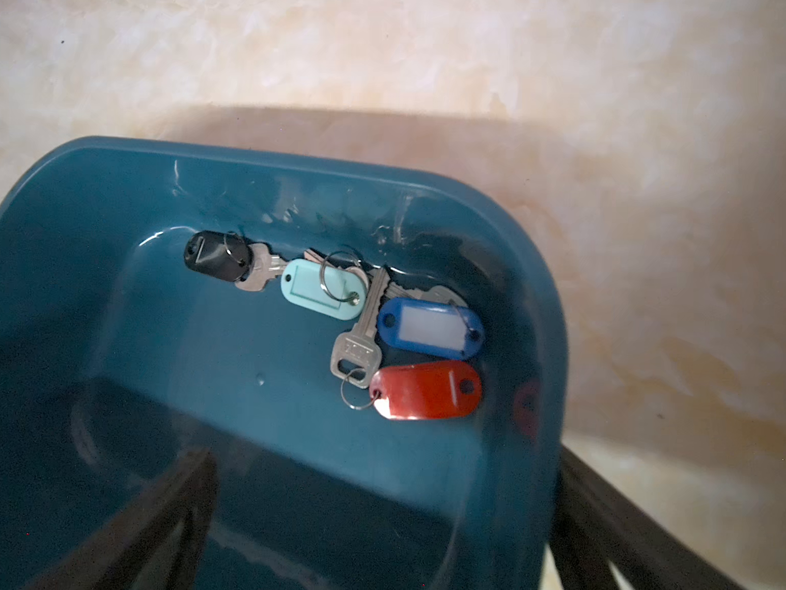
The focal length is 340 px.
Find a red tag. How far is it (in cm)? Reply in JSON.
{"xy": [430, 391], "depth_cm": 15.1}
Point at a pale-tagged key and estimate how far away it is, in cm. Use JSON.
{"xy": [267, 268], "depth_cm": 19.1}
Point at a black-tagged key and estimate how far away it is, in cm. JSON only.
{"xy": [216, 253], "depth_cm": 19.2}
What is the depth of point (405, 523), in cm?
14.9
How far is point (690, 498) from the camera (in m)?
0.130
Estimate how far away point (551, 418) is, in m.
0.089
